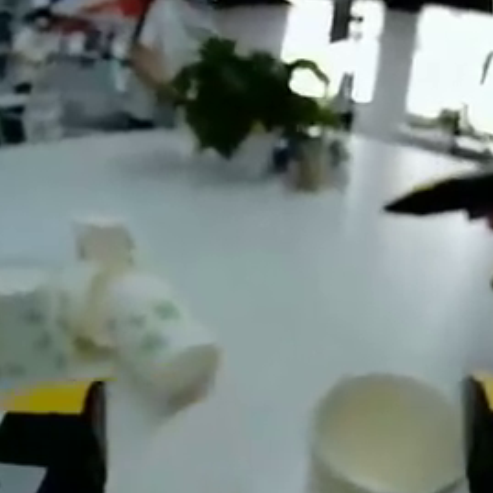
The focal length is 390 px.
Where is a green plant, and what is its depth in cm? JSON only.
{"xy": [231, 96], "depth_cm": 73.2}
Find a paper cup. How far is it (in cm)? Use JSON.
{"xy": [387, 433], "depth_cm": 14.0}
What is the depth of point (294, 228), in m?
0.602
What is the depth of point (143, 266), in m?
0.425
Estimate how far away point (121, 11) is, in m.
4.891
